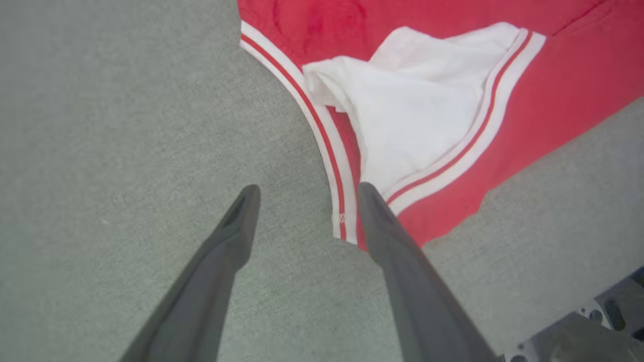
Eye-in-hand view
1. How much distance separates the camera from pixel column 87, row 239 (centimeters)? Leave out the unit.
18.3
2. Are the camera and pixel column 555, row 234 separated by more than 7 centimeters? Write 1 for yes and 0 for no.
1
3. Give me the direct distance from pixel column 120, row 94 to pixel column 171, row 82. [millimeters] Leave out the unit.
44
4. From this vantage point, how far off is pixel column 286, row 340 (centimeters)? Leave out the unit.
17.5
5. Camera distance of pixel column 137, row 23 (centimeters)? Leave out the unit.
19.5
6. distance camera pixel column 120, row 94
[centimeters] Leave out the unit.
18.9
